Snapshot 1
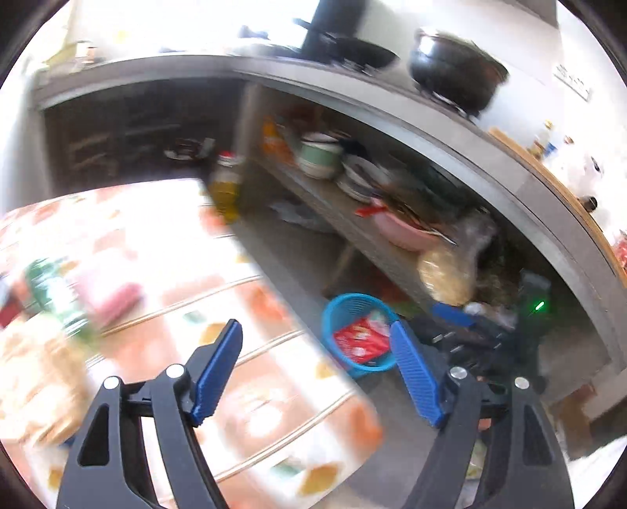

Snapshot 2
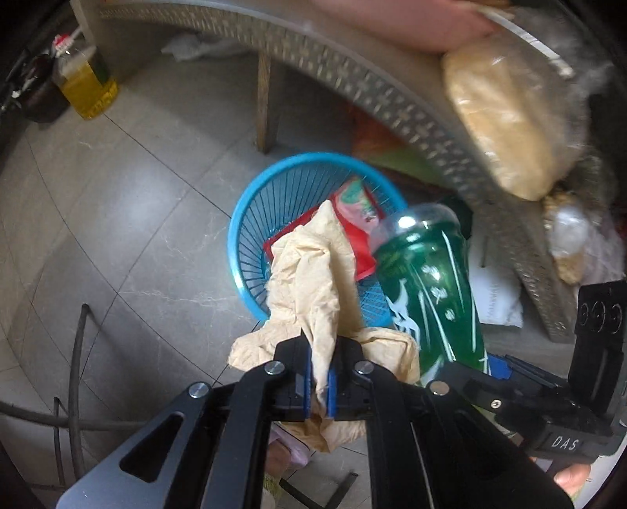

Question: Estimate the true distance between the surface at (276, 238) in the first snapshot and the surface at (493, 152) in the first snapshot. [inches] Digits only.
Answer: 37.9

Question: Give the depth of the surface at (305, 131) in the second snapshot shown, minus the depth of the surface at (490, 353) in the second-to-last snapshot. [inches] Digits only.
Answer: 13.9

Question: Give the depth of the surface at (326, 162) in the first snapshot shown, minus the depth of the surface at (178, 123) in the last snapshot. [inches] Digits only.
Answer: 13.8

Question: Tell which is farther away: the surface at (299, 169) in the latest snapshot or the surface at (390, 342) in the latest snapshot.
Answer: surface at (299, 169) in the latest snapshot

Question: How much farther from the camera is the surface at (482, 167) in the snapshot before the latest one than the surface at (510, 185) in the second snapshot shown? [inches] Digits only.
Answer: 6.1

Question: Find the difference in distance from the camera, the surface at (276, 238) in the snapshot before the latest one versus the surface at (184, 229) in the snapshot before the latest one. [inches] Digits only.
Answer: 30.4

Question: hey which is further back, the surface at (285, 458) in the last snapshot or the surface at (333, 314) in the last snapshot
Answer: surface at (285, 458) in the last snapshot

